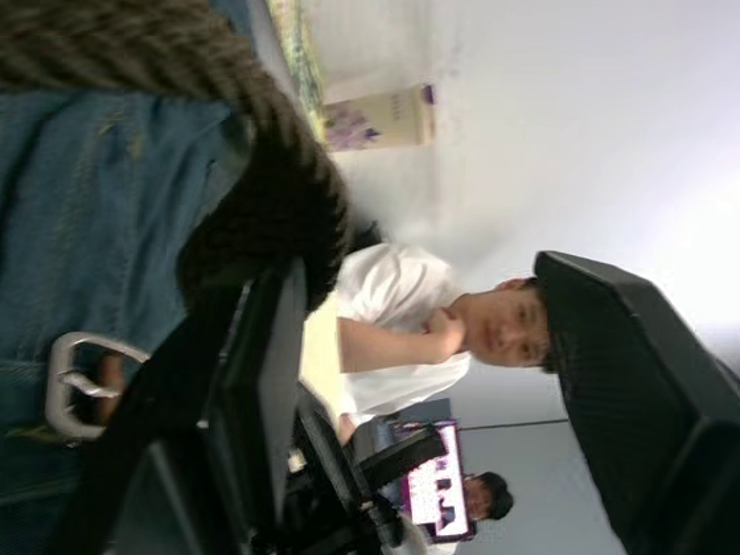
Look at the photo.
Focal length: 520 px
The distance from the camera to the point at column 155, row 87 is 7.2 centimetres.
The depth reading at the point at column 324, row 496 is 19.1 centimetres.
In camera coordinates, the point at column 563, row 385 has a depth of 8.4 centimetres.
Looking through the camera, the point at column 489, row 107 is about 84.8 centimetres away.
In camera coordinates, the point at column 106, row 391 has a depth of 19.7 centimetres.
